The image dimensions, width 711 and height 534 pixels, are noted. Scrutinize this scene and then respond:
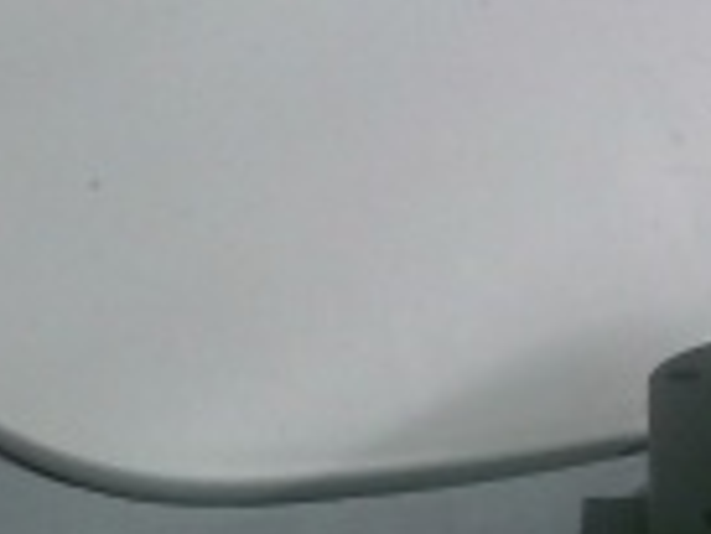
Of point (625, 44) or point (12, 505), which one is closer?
point (12, 505)

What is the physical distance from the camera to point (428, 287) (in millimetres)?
119

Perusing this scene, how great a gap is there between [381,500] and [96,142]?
0.164 ft

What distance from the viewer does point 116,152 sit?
0.129 m

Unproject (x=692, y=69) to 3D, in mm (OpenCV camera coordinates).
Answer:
(40, -24, 131)

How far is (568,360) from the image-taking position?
0.107 meters

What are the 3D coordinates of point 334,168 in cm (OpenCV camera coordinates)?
(-0.2, -1.0, 12.6)

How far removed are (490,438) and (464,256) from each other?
2.0cm

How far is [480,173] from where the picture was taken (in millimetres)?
125

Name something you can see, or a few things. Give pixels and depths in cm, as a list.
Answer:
- grey-and-white rounded plastic bin lid (422, 137): 12.8 cm

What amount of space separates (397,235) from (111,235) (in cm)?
2.8

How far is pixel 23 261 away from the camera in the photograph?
12.4 cm

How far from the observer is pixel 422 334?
0.381 ft

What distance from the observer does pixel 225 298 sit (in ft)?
0.392

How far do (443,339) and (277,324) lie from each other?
16 millimetres

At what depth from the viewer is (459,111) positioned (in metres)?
0.129
